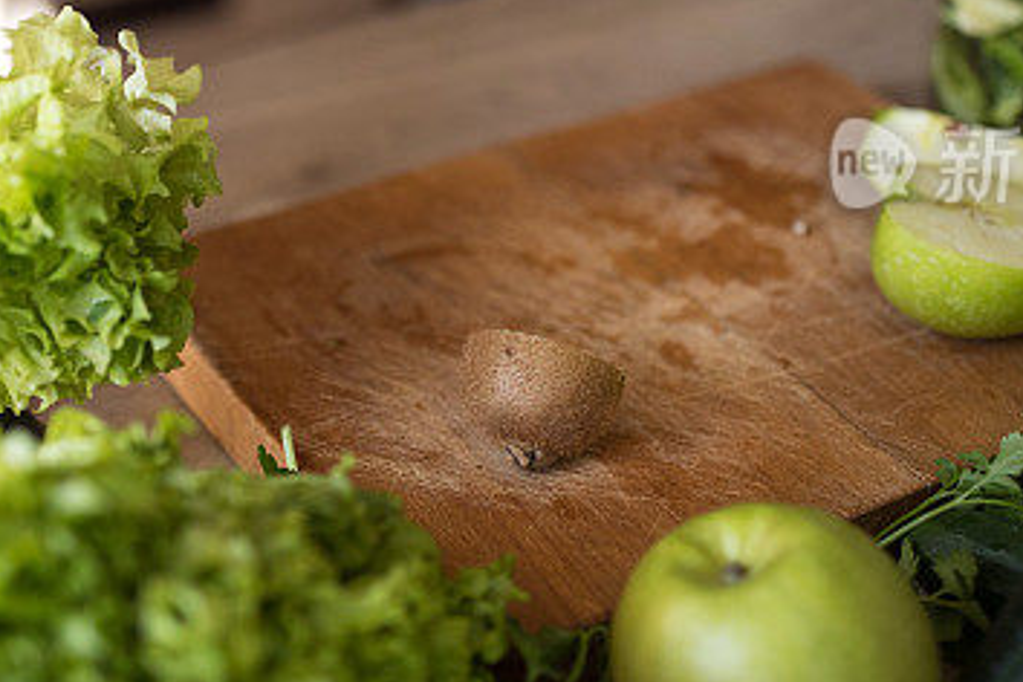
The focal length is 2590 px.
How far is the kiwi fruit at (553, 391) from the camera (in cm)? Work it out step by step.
Opposite edges: (461, 387), (624, 387)
Actual size ≈ 4.9 cm
Size in pixels = 624 − 461 = 163 px
Distance from the camera = focal length × actual size / size in pixels = 2590 × 4.9 / 163 = 77.9 cm
